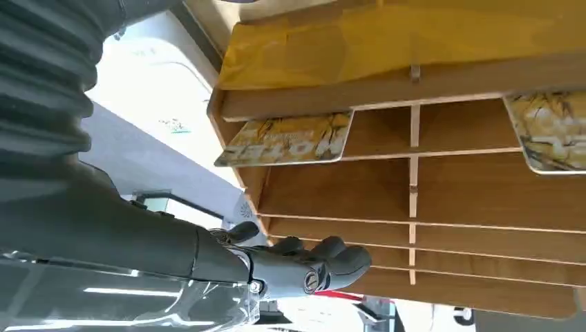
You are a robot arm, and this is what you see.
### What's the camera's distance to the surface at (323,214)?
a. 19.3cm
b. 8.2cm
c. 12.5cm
a

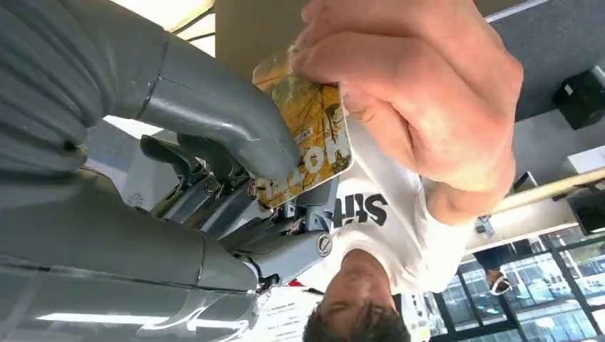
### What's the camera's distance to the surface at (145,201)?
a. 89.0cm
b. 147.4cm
b

